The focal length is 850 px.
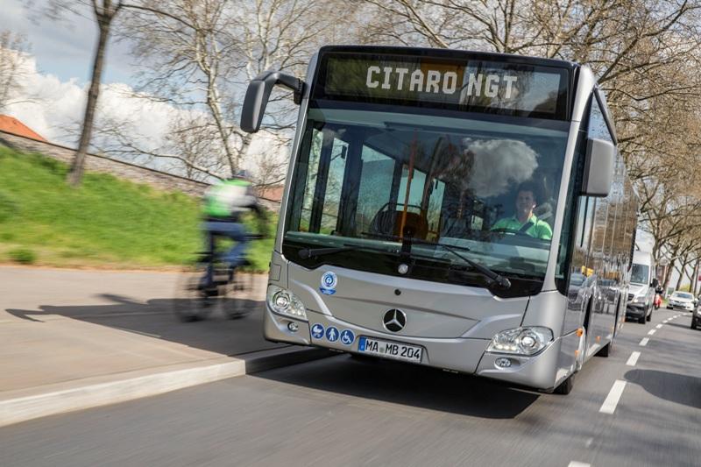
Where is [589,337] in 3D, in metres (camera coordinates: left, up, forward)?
(-2.55, -1.11, 9.05)

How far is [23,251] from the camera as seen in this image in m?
12.9

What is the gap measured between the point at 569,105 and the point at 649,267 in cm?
2362

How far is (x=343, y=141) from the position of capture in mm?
7301

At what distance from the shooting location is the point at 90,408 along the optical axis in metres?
5.59

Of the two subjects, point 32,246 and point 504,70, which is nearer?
point 504,70

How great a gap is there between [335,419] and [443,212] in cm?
187

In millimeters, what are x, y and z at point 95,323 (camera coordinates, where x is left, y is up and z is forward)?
(2575, -910, 8555)

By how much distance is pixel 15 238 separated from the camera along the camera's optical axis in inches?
546

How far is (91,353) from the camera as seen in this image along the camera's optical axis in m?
6.91

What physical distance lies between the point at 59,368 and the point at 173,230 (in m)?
13.5

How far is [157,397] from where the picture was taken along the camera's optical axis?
6195 millimetres

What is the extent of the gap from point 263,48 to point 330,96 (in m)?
24.3

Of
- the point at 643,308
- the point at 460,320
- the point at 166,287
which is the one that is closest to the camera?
the point at 460,320

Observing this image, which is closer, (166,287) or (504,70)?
(504,70)

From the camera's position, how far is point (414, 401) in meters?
7.21

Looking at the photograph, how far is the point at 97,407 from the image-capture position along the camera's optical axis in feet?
18.5

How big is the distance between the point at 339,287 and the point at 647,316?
83.6 feet

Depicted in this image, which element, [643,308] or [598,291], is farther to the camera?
[643,308]

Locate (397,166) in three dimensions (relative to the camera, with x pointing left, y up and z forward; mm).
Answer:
(-388, 558, 7016)

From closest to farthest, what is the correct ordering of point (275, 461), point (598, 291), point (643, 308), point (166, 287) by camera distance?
point (275, 461) → point (598, 291) → point (166, 287) → point (643, 308)

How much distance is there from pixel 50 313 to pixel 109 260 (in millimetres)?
6263

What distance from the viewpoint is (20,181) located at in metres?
16.6
